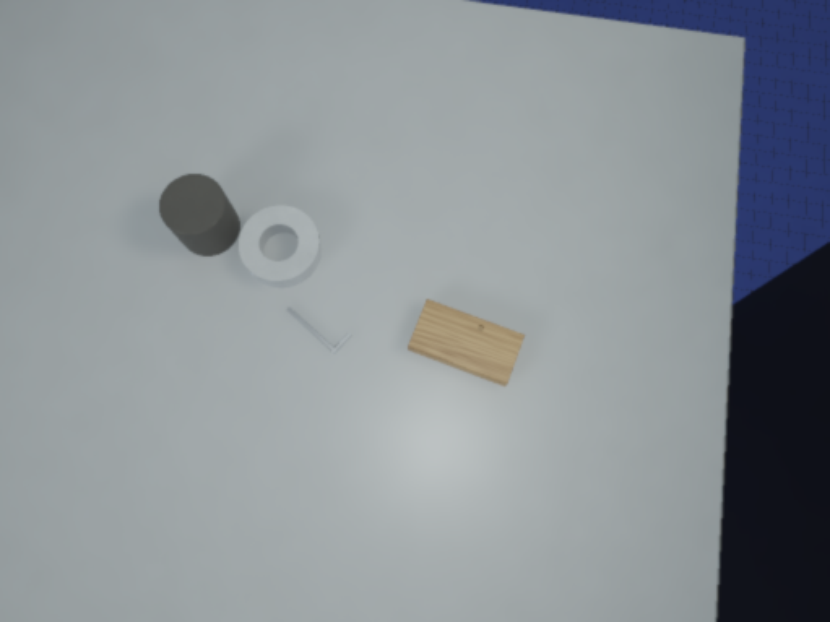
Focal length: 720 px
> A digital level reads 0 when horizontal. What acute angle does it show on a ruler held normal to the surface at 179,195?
~90°.
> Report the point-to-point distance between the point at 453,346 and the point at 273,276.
~15 centimeters.
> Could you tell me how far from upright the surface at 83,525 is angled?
~90°.
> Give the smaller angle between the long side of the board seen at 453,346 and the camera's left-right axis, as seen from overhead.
~21°.
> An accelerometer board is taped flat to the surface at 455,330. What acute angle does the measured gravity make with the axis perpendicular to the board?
~0°.
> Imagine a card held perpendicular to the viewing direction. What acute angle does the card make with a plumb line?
~75°.
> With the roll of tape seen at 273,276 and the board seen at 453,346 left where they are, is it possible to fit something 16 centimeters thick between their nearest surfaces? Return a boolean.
False
